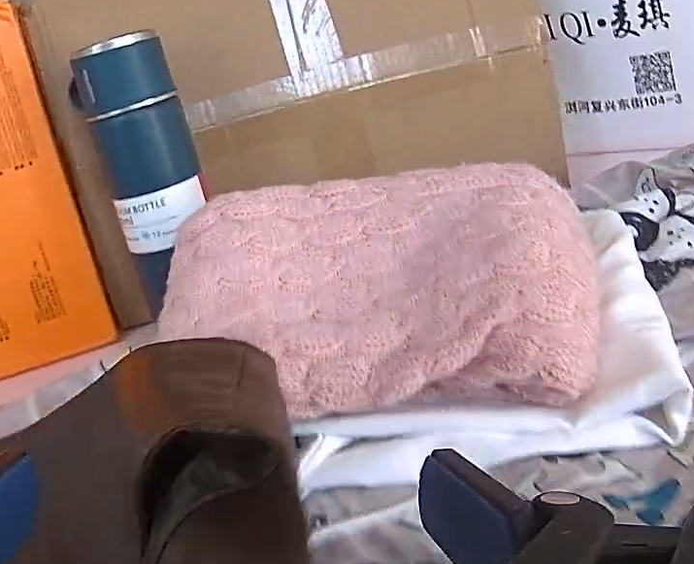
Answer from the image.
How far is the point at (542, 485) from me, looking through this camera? Approx. 10.5 inches.
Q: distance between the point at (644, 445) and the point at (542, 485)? Approx. 2.0 inches.
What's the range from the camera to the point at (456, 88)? Approx. 23.7 inches.
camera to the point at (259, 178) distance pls Approx. 22.4 inches.
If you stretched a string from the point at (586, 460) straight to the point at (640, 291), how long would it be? Approx. 4.1 inches.
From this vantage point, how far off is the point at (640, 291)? Approx. 13.5 inches.
